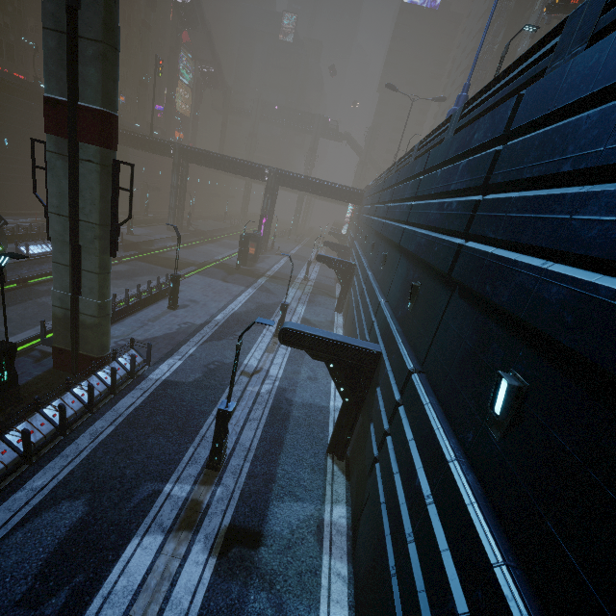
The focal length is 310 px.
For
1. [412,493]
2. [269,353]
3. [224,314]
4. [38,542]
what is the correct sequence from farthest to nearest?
1. [224,314]
2. [269,353]
3. [38,542]
4. [412,493]

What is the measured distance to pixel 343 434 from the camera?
12.0 m

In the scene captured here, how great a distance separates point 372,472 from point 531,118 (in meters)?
8.44

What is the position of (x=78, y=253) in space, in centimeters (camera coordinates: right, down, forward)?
(-852, -202, 1143)

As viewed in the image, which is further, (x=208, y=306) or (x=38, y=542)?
(x=208, y=306)

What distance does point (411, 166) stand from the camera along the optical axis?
14102 millimetres

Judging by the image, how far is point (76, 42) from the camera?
30.3 feet

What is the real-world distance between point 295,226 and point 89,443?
72750 millimetres

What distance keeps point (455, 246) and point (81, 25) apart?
1236 centimetres

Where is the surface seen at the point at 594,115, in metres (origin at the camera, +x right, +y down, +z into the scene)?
(3.43, -2.31, 3.69)

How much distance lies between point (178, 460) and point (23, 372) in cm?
785

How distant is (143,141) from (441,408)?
5074 centimetres

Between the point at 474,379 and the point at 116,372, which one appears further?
the point at 116,372

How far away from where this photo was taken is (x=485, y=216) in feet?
18.9

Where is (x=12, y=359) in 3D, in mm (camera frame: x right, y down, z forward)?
(-10000, 1740, 10406)

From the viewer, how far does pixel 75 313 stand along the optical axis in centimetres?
1200

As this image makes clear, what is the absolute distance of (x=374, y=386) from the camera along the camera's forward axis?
1043 cm

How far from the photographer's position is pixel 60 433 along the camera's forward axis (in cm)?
1018

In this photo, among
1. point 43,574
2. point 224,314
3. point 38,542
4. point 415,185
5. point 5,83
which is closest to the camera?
point 43,574

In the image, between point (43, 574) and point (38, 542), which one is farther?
point (38, 542)

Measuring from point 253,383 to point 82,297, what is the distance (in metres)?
8.14

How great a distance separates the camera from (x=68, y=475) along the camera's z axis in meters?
9.09

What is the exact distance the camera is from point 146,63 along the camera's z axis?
56.4 metres
